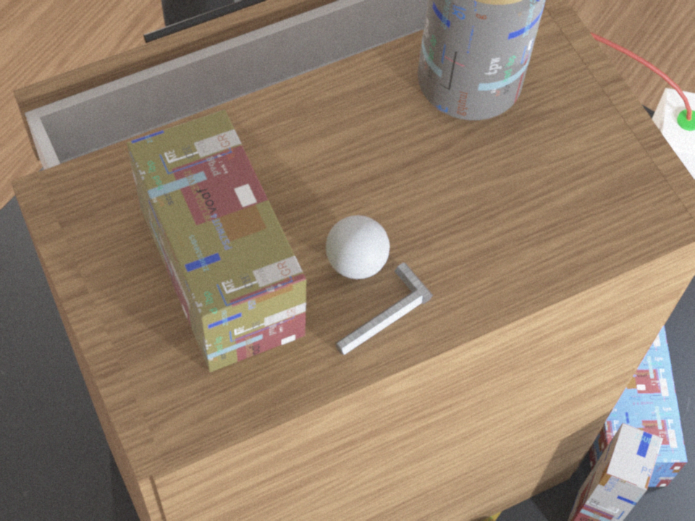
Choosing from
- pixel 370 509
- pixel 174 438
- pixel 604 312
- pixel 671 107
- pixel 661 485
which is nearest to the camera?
pixel 174 438

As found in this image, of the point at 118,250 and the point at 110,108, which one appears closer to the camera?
the point at 118,250

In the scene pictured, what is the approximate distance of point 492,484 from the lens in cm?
114.3

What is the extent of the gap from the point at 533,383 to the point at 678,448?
0.350m

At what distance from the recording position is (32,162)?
223.4 cm

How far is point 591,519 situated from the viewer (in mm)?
1175

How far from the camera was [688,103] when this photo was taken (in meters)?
1.371

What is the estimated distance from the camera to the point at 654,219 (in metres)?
0.835

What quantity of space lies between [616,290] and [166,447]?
312mm

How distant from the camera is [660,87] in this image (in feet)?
7.756

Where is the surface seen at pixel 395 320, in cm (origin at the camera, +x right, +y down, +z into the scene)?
(3.0, 3.8, 79.2)

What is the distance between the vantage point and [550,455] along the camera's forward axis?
1.152 meters

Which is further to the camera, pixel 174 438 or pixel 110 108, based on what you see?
pixel 110 108

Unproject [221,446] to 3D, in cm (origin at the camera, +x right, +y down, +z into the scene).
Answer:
(-7.5, 11.0, 74.9)

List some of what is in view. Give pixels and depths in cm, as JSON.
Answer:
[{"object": "box", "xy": [617, 477], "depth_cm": 107.3}, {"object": "ball", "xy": [357, 247], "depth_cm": 77.3}]

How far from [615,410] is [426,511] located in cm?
23.7

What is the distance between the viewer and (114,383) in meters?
0.765

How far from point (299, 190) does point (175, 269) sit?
4.85 inches
